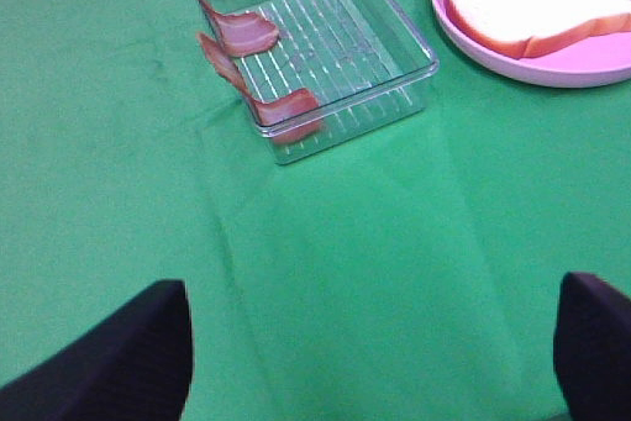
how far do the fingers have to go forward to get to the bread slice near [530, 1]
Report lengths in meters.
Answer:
0.39 meters.
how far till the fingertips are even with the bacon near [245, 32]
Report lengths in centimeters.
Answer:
Roughly 40 centimeters ahead of the tips.
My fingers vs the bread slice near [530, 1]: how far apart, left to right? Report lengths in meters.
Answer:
Best guess: 0.13 meters right.
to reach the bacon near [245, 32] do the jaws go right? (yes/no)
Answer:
No.
